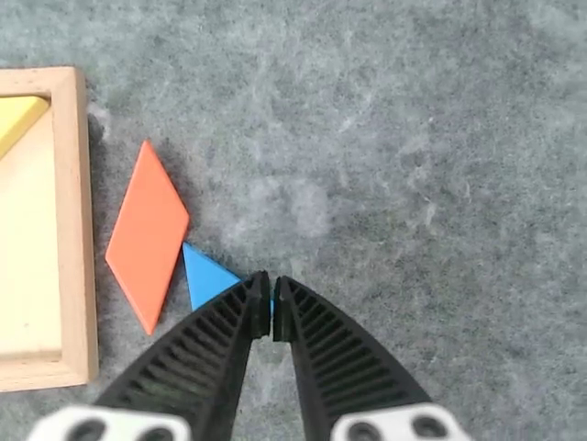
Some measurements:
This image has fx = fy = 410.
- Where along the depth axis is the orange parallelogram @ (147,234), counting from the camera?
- Roughly 0.161m from the viewpoint.
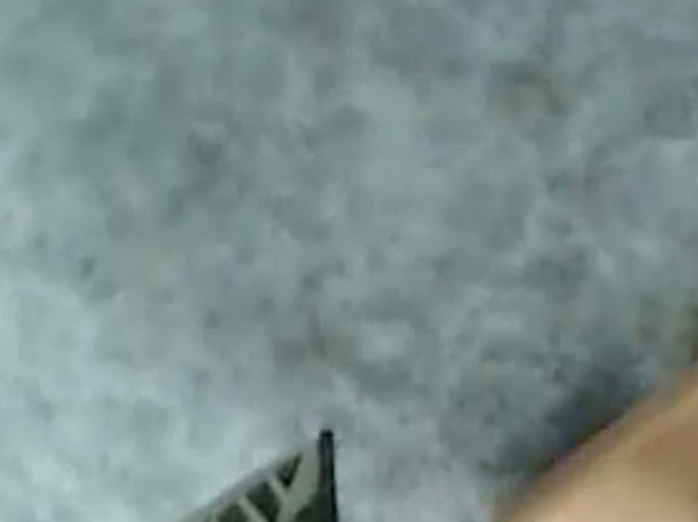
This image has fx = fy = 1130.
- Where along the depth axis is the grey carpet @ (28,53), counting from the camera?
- Roughly 0.127m from the viewpoint.
